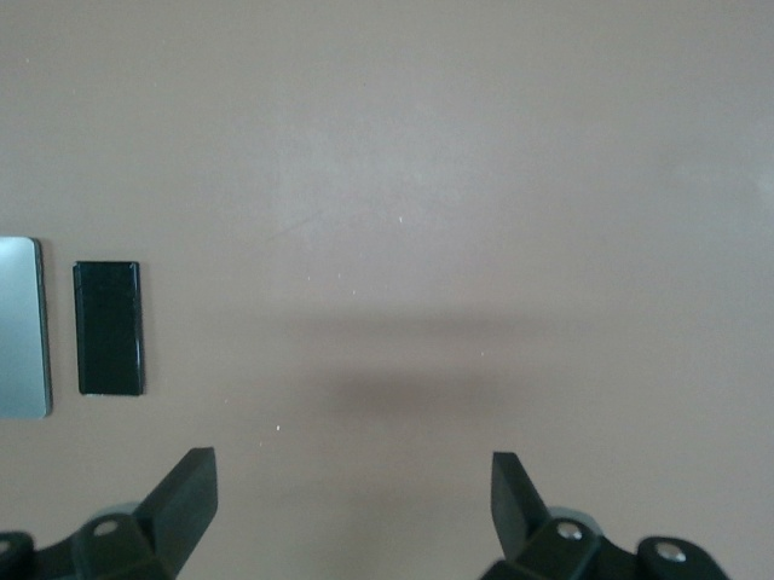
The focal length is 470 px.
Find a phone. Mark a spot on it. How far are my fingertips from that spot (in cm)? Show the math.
Where the fingertips would meet: pixel (359, 462), depth: about 16.4 cm
Phone: pixel (109, 328), depth: about 53.3 cm
Ahead = object depth - fingertip depth = 53.3 - 16.4 = 36.9 cm
Right of the fingertips: about -31.1 cm
Down from the fingertips: about -1.8 cm
Straight-line distance = sqrt(ahead^2 + right^2 + down^2) = sqrt(36.9^2 + (-31.1)^2 + (-1.8)^2) = 48.3 cm
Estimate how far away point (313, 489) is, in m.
0.562
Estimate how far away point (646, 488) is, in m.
0.562
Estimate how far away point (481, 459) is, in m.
0.558
